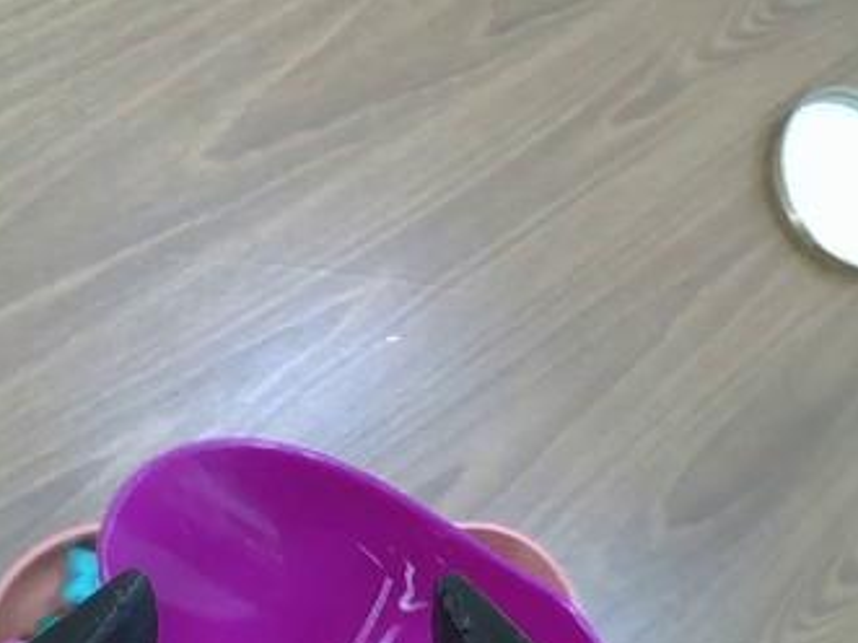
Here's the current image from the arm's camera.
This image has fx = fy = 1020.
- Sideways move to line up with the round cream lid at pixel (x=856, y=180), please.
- Roughly 0.242 metres to the right.
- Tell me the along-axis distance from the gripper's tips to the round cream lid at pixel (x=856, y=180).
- 0.305 metres ahead.
